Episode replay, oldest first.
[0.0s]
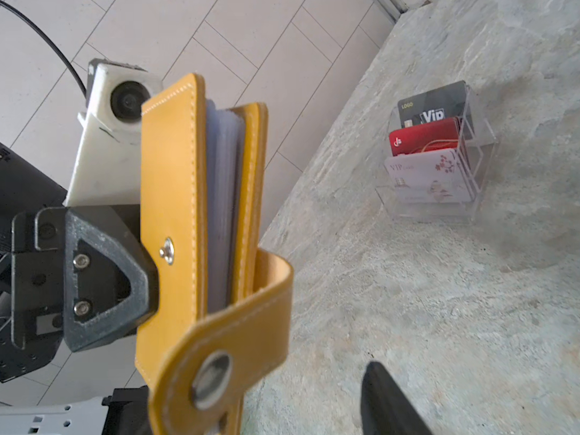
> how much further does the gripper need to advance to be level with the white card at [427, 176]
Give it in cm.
28.3 cm
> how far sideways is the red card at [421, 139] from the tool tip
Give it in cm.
16.3 cm right
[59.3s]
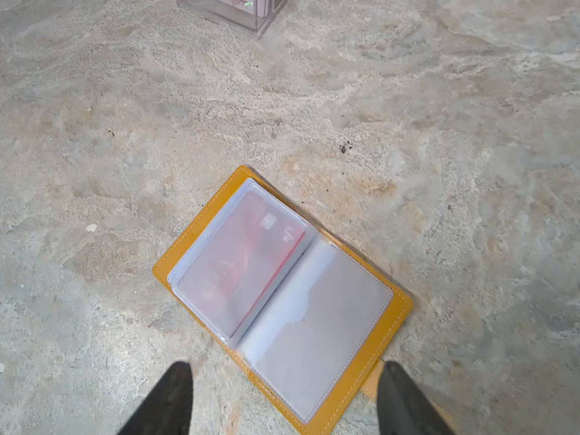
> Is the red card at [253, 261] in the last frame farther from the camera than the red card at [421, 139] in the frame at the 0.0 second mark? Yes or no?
no
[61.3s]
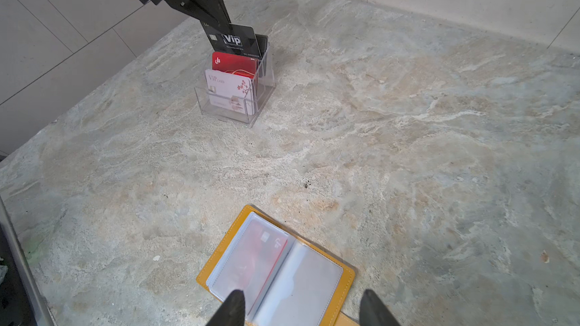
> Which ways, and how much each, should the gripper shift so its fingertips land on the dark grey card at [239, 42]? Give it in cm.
8.9 cm left, then 10.0 cm up, then 35.4 cm forward
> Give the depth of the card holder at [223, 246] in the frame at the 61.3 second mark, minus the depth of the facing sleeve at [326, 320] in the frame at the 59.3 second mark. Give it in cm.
4.7 cm
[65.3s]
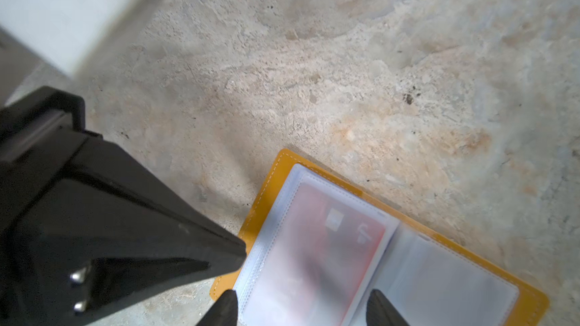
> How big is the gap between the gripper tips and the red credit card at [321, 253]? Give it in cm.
4.2 cm
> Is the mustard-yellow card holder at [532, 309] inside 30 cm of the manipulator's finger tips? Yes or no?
yes
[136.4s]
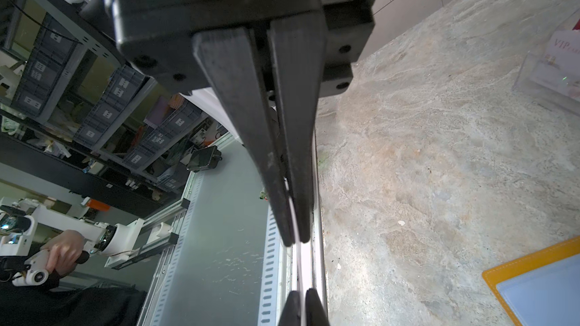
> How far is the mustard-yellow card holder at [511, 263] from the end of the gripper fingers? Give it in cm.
25.9 cm
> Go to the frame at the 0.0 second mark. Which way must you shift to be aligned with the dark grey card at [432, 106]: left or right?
right
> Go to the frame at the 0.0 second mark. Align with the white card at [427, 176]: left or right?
right
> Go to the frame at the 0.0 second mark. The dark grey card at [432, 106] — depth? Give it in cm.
39.9 cm
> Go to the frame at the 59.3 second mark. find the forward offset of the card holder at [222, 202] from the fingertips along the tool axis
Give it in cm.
18.4 cm
